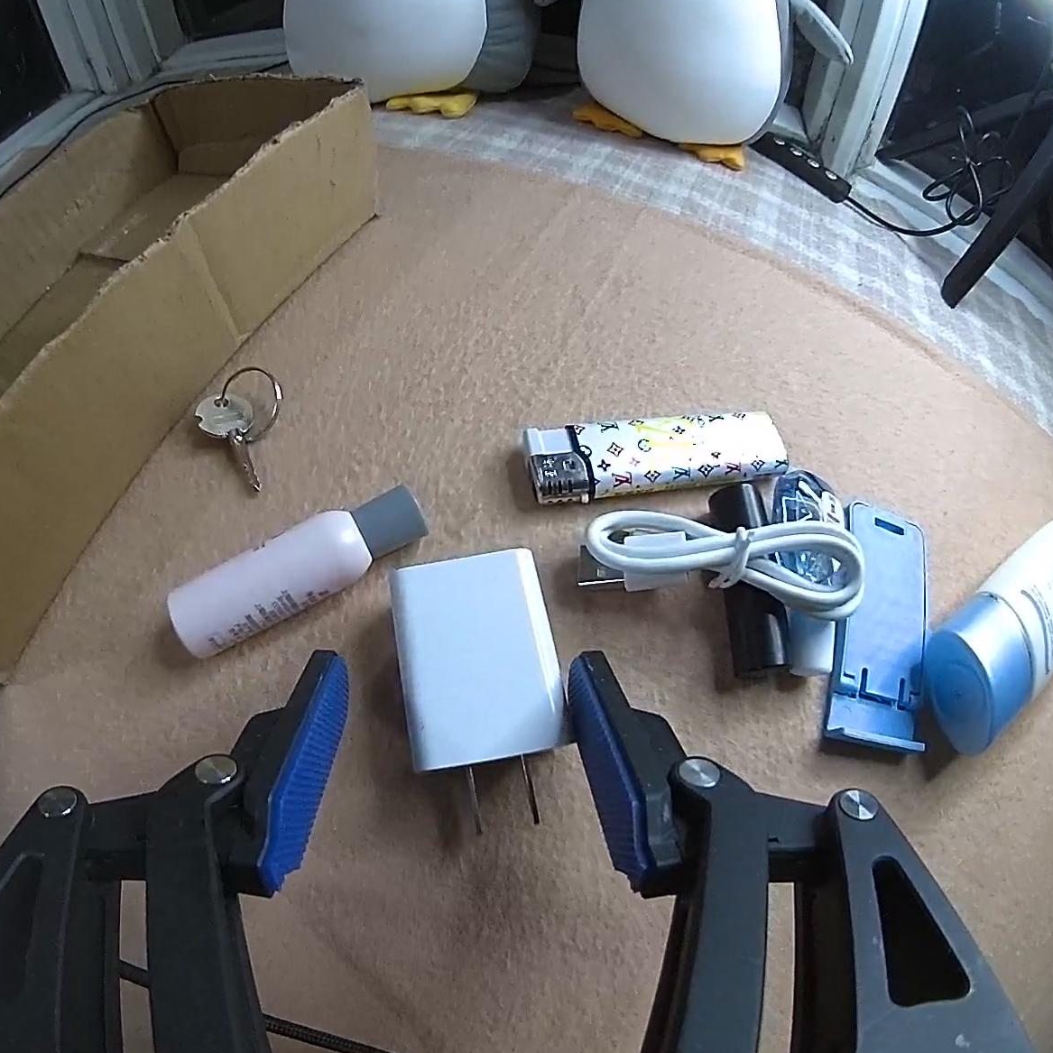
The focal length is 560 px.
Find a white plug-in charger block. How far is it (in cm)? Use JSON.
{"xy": [471, 660], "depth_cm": 11.5}
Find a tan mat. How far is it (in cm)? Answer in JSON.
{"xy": [632, 274], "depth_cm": 19.6}
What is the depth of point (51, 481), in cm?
12.8
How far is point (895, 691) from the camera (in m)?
0.119
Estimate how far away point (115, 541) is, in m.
0.156
